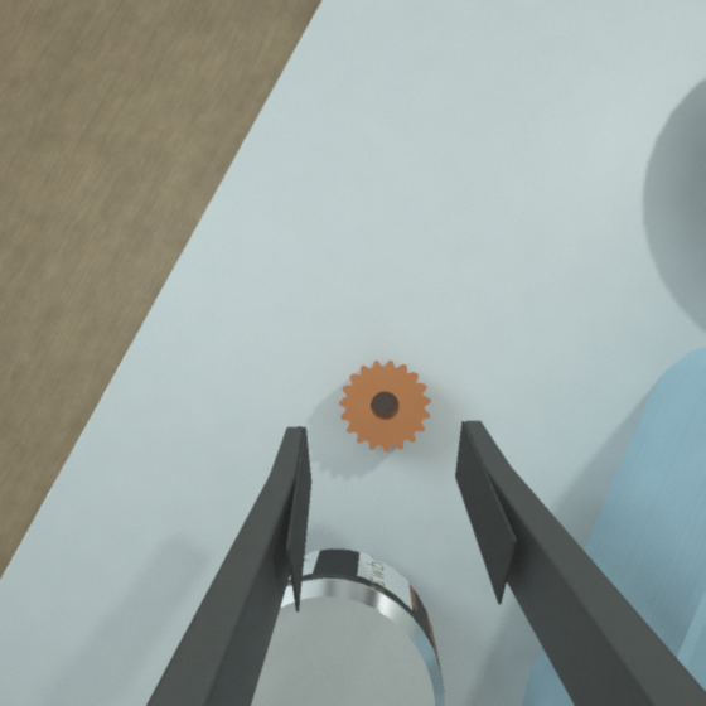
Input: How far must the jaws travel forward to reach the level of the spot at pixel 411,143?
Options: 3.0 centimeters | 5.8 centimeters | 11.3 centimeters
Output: 11.3 centimeters
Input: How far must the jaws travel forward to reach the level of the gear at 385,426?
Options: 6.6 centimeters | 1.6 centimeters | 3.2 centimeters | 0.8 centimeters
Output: 3.2 centimeters
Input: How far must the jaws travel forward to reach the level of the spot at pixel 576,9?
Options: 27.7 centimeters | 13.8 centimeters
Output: 13.8 centimeters
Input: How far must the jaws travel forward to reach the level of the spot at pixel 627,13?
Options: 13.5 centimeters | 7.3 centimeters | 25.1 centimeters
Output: 13.5 centimeters
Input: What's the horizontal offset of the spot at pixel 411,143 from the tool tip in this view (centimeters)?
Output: Right by 2.0 centimeters.
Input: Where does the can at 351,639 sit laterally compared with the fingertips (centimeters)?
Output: Left by 1.1 centimeters.
